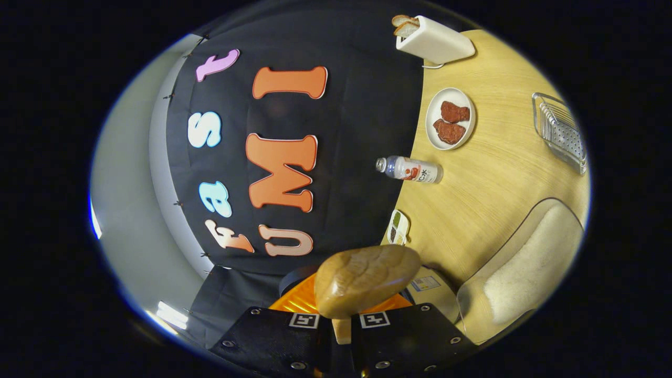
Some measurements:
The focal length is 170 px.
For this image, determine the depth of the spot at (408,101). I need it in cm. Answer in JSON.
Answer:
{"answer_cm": 51.3}
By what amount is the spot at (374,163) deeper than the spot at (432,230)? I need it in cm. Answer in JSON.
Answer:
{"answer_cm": 22.6}
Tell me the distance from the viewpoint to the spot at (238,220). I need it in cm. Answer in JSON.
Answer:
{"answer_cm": 76.7}
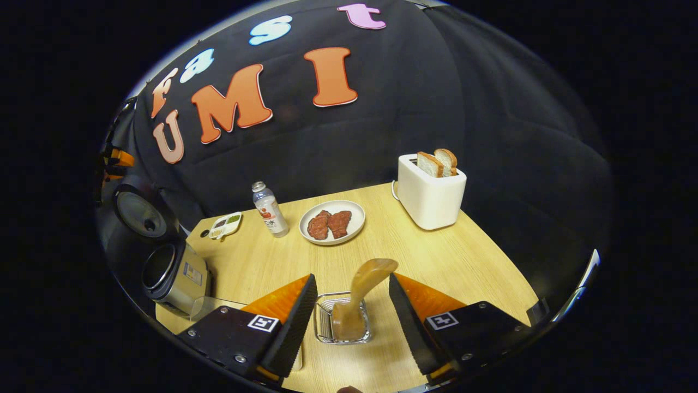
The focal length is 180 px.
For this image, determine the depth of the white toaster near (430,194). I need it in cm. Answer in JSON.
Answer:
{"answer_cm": 36.0}
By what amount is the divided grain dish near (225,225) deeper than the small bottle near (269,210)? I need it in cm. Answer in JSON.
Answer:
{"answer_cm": 13.8}
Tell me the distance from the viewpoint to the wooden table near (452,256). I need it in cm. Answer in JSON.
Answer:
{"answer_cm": 33.1}
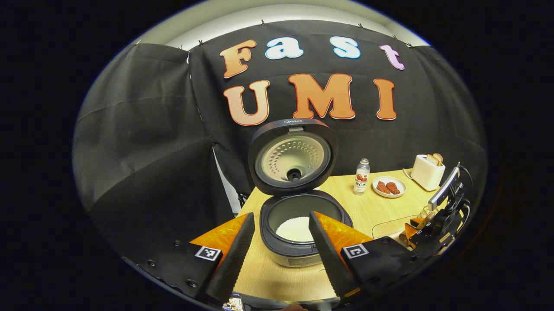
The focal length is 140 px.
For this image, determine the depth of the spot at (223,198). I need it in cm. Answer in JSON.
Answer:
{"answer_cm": 110.2}
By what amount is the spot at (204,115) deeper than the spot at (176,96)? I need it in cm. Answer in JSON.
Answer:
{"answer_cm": 21.7}
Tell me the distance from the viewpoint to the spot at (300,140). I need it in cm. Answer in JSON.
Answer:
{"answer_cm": 30.7}
